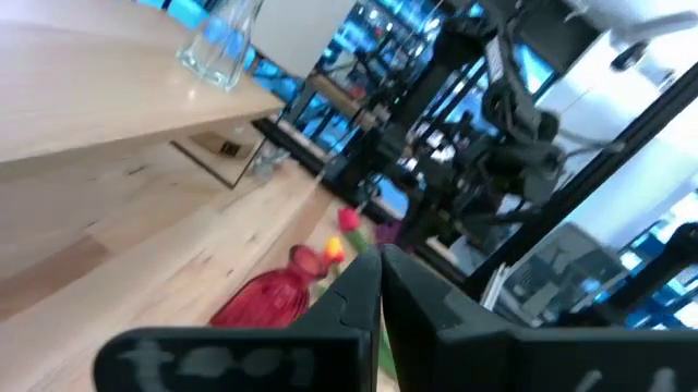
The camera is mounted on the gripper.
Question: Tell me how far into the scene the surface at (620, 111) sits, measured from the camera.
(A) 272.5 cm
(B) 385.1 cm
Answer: B

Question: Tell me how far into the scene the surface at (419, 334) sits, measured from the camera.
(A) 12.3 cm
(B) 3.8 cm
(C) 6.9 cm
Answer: C

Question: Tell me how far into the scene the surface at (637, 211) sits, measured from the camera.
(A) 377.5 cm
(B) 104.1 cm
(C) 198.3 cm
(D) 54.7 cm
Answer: A

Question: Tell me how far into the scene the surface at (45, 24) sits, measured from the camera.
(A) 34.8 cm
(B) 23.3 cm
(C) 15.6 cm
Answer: B

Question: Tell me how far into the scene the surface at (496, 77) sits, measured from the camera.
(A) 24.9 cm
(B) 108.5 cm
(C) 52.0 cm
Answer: C

